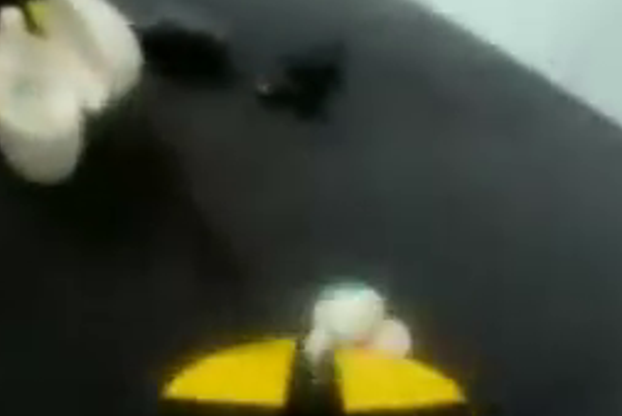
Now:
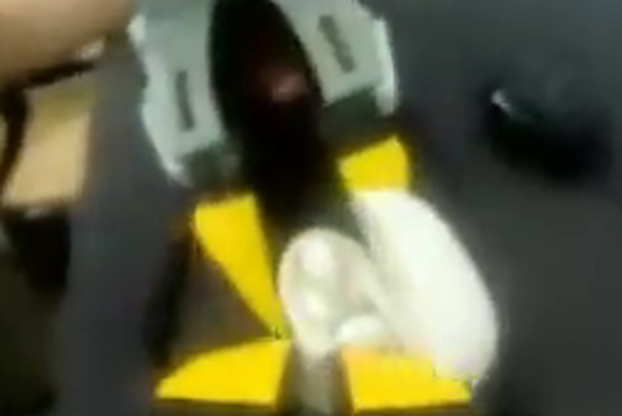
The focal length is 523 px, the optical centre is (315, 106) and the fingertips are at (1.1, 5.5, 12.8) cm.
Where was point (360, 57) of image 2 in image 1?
out of view
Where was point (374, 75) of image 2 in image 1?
out of view
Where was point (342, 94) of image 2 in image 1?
out of view
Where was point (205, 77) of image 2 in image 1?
out of view
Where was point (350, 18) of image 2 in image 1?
out of view
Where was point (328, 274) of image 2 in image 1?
[19, 40]
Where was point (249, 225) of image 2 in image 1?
out of view
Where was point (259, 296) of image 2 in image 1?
out of view
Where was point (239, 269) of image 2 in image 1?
out of view
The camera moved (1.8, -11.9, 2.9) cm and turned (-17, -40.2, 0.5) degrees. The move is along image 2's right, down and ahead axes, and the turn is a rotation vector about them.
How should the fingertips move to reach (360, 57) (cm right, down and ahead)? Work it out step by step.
Match in image 1: out of view, so can't triangulate
Depth by eye ≈ 18.1 cm
Right of the camera = (x − centre x) × depth ÷ focal length = (360 − 315) × 18.1 ÷ 523 = 1.6 cm
Down from the camera = (y − centre y) × depth ÷ focal length = (57 − 106) × 18.1 ÷ 523 = -1.7 cm
Offset = (right, down, depth) − fingertips = (1.6, -1.7, 18.1) − (1.1, 5.5, 12.8) = (0.5, -7.2, 5.3) cm
Would closing now pinch that exact spot? no
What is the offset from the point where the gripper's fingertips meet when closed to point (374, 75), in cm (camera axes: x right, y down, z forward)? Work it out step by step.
Match in image 1: out of view, so can't triangulate
Depth by eye ≈ 17.8 cm
Right of the camera = (x − centre x) × depth ÷ focal length = (374 − 315) × 17.8 ÷ 523 = 2.0 cm
Down from the camera = (y − centre y) × depth ÷ focal length = (75 − 106) × 17.8 ÷ 523 = -1.1 cm
Offset = (right, down, depth) − fingertips = (2.0, -1.1, 17.8) − (1.1, 5.5, 12.8) = (0.9, -6.6, 5.0) cm
Would closing now pinch that exact spot? no
